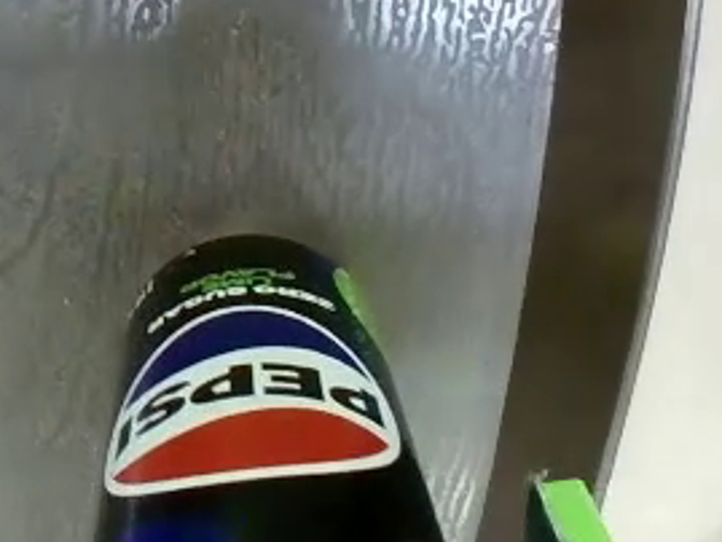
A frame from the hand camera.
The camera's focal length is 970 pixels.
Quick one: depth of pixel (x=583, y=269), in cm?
Approximately 20.2 centimetres.

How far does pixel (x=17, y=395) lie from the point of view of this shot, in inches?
It's roughly 8.2 inches from the lens.

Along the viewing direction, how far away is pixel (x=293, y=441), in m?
The depth is 0.125 metres.

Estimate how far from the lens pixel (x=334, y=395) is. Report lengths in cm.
13.9 centimetres from the camera.

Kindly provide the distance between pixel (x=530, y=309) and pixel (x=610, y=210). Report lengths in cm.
About 3.1 centimetres.

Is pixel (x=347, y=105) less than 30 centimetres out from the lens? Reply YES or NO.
YES

